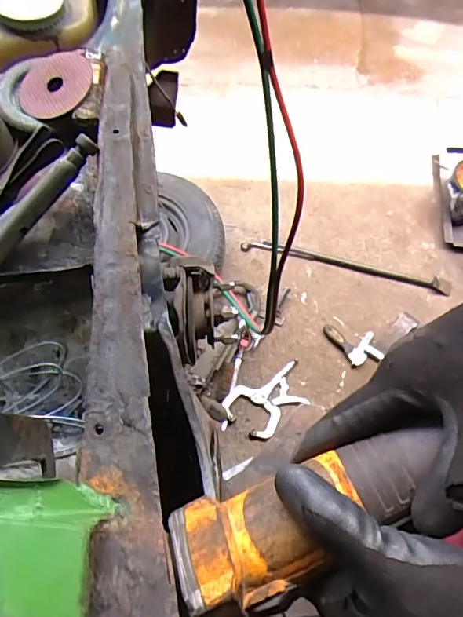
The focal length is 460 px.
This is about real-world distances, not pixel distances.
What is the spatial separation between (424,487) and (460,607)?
2.08 inches

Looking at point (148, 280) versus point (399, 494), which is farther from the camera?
point (148, 280)

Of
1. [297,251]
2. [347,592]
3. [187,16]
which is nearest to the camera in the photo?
[347,592]

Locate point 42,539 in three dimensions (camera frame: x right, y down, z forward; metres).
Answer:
(-0.090, 0.110, 0.220)

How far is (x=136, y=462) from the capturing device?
26.7 cm

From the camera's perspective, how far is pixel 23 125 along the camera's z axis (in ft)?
1.30

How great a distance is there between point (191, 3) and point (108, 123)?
0.53 metres

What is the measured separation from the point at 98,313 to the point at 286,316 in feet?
3.89

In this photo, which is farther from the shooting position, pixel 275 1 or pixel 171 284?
pixel 275 1

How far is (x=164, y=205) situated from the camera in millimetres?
1482

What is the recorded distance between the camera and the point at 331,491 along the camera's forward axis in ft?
0.80

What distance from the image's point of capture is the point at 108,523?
0.815 ft

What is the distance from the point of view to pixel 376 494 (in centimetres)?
25.1

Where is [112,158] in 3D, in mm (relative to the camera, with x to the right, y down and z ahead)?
(-95, -119, 366)

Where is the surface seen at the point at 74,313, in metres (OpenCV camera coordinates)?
(-0.127, 0.004, 0.374)

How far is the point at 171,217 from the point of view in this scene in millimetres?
1474

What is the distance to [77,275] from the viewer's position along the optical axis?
34.4 cm

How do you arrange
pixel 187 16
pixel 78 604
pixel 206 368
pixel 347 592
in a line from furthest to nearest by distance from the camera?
pixel 206 368 → pixel 187 16 → pixel 347 592 → pixel 78 604

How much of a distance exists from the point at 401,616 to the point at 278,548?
67 millimetres

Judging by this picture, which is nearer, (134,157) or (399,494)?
(399,494)

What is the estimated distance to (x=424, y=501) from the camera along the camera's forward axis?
0.24m

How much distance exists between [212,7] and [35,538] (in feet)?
7.58

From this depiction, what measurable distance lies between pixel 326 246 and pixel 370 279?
18.6 centimetres
